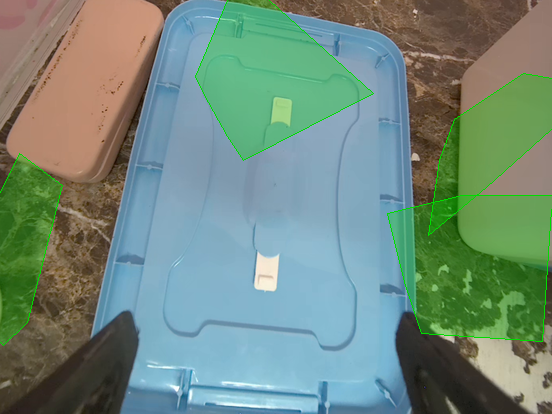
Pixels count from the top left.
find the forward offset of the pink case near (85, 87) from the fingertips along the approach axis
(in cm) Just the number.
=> 16.8
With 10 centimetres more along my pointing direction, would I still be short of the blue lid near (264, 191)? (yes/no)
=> yes
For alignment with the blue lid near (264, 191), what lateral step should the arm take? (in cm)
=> right: 0.3
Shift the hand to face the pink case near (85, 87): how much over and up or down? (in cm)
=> left: 14.4; up: 4.8
